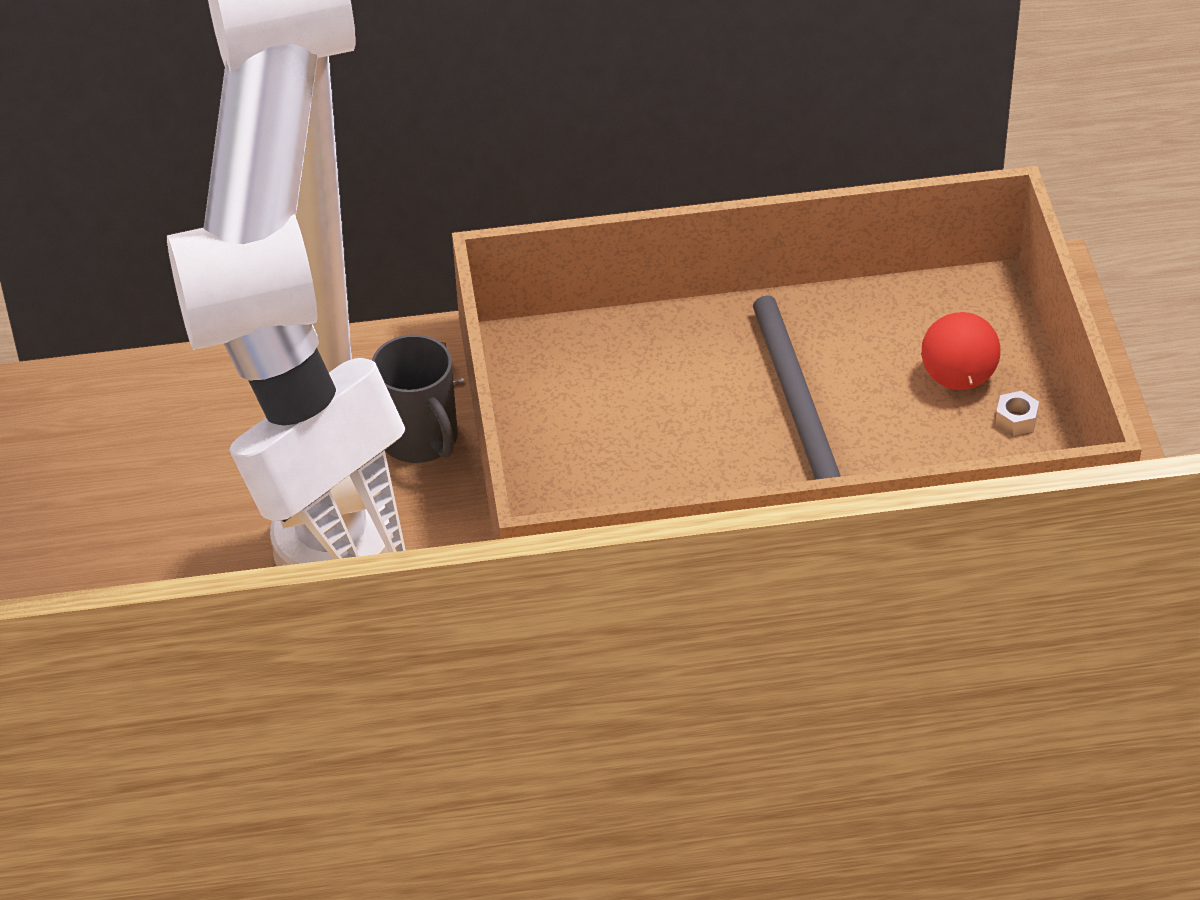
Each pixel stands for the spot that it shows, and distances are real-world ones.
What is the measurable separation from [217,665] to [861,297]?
3.210 feet

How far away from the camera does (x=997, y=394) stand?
296.3cm

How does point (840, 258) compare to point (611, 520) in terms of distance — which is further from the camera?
point (840, 258)

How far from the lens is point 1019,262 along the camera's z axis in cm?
309.2

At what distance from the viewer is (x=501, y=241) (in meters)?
2.973

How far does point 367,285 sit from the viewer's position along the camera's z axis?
3.492 metres

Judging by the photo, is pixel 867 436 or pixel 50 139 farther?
pixel 50 139

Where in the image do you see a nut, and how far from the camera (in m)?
(1017, 421), 2.909 m

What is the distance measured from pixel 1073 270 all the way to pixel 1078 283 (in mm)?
19

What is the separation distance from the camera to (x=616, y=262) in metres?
3.017

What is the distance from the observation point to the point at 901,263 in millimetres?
3076

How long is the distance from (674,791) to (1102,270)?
5.690 feet

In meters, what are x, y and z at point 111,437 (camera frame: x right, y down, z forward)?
(-0.487, -0.012, 2.957)

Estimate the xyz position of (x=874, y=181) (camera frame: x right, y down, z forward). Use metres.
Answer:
(0.323, -0.316, 3.486)

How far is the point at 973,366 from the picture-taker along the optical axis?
9.575 ft

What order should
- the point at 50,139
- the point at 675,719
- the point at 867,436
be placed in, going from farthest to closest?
the point at 50,139, the point at 867,436, the point at 675,719

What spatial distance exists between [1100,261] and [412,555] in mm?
2000

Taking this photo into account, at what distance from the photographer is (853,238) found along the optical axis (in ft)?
9.975
